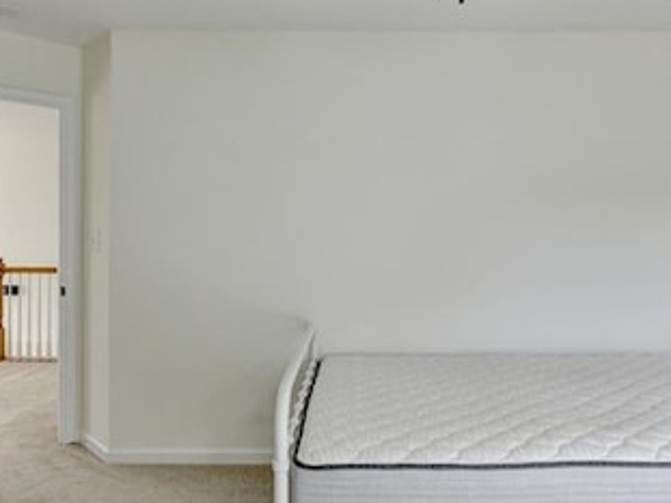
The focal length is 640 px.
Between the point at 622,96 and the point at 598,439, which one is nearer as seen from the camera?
the point at 598,439

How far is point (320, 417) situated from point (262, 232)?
156 centimetres

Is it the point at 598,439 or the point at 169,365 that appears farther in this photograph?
the point at 169,365

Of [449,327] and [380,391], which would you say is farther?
[449,327]

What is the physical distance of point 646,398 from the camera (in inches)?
89.7

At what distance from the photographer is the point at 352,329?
11.2 feet

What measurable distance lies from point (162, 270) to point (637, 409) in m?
2.42

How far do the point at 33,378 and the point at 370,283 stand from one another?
12.0 ft

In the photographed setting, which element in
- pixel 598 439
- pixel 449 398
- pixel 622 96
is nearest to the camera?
pixel 598 439

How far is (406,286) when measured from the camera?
3385 mm

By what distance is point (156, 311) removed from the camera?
348 cm

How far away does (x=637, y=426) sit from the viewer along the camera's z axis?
1922 millimetres

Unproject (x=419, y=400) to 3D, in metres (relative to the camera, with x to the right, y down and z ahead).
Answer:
(0.31, 0.54, 2.30)

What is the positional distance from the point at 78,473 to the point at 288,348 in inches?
48.2

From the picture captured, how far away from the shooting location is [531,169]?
3.34 m

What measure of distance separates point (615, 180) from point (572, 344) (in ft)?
2.98

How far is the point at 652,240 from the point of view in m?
3.28

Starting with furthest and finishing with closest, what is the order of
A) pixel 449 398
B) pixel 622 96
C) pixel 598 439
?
pixel 622 96 → pixel 449 398 → pixel 598 439

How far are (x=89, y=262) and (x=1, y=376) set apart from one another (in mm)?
2688

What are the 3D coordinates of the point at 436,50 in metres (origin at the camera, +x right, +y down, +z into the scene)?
(0.55, -1.07, 3.37)

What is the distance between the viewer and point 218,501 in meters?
2.97

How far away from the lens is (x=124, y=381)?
350 centimetres

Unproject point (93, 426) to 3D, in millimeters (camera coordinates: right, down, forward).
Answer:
(-1343, 983, 3688)
